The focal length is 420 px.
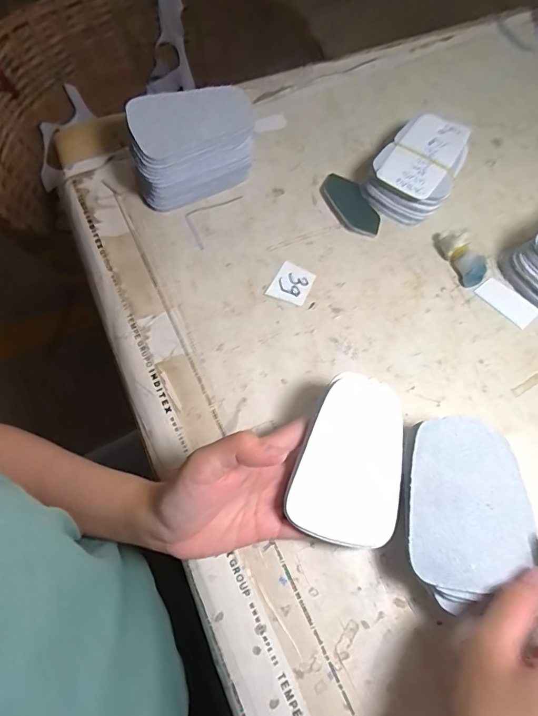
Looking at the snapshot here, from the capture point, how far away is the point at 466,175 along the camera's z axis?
42.7cm

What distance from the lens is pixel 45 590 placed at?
0.20 meters

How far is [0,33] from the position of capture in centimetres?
90.2

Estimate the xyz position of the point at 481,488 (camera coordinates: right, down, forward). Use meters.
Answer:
(0.135, 0.083, 0.267)

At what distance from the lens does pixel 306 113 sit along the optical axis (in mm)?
449

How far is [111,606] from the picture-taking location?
245 millimetres

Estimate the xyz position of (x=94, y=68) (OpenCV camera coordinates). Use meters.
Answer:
(-0.436, -0.725, 1.053)

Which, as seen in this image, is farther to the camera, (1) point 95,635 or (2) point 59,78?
(2) point 59,78

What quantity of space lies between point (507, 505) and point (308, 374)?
0.530 feet

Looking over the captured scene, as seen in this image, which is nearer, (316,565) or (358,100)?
(316,565)

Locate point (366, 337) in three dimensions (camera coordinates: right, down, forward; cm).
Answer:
(8.2, -1.7, 35.5)

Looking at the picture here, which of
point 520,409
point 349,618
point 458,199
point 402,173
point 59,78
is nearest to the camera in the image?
point 349,618

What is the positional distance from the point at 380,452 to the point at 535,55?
54.0 cm

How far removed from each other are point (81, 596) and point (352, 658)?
0.17m

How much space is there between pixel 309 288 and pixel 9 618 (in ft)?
0.97

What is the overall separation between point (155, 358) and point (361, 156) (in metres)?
0.29

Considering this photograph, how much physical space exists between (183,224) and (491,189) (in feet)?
1.00

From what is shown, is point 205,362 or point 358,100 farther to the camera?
point 358,100

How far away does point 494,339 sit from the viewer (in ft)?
1.17

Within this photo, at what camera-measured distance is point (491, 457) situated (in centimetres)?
27.6

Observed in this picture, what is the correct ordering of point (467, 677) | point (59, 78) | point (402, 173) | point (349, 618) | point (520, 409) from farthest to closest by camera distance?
point (59, 78) > point (402, 173) > point (520, 409) > point (349, 618) > point (467, 677)

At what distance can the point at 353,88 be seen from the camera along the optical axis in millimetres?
463

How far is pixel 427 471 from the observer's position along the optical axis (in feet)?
0.90
